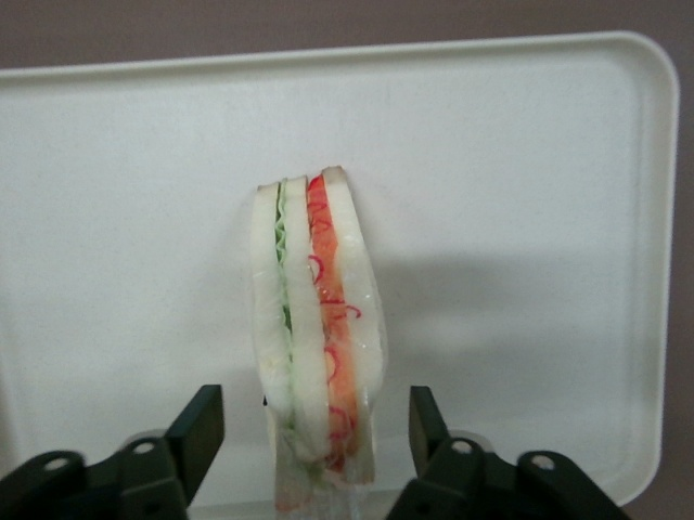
Could you estimate how far the sandwich seen at 316,347 is from the camera? (in cm) Leave out the unit.
15.5

Could you estimate how far point 436,425 is from the camera? (in cm) Leave out the unit.
12.4

Could you estimate how far point 72,150 is from the camera? (in cm) Leave out the unit.
21.3

Could you estimate how far point 666,332 is from the camera? (in cm) Leave out the unit.
24.1

Could you estimate how far point 303,29 is from the camera? (in cm) Leave out the unit.
21.0

Could you estimate how far point 657,230 is from the camera? (in cm) Leave out the unit.
23.2

How far are point 72,150 and the sandwich seen at 316,347 from each other? (in cm) Leave out the unit.
16.7

From point 436,425, how far is point 162,271? (in cm) Leave out the unit.
16.7

